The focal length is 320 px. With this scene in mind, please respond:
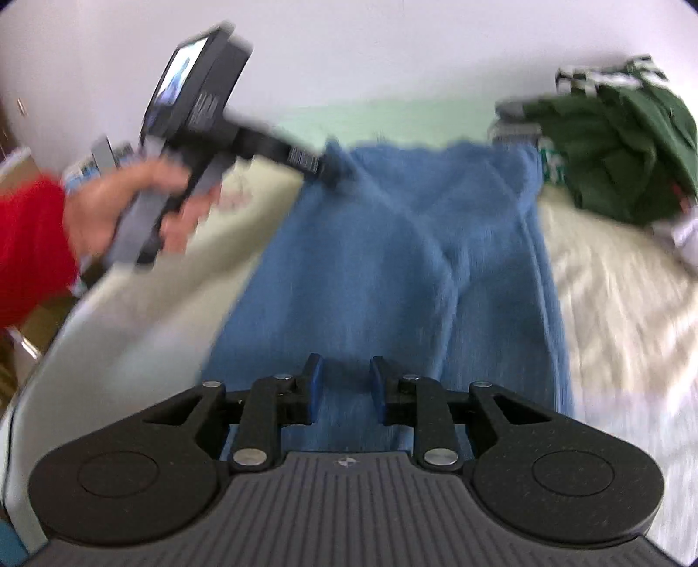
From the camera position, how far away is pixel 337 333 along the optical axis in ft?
0.51

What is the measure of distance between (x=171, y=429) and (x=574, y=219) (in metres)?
0.31

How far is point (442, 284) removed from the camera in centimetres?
17.3

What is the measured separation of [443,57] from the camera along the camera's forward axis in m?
0.42

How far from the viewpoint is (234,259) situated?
0.27m

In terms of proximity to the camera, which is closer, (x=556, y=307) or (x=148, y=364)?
(x=556, y=307)

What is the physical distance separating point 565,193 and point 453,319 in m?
0.22

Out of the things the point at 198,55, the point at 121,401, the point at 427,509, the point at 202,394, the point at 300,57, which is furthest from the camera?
the point at 300,57

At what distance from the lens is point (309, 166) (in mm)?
232

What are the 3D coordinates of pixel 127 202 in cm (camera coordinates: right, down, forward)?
(-14.0, -5.3, 16.8)

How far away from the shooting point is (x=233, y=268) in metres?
0.26

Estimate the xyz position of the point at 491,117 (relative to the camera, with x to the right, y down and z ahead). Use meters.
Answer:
(0.222, -0.258, 0.415)

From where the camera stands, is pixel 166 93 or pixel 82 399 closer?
pixel 166 93

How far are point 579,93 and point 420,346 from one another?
15.62 inches

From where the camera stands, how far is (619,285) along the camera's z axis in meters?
0.17

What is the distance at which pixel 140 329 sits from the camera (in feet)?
0.73

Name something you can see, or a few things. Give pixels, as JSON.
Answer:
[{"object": "green sweater", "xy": [620, 153]}]

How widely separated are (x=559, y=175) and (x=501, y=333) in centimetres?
21.5
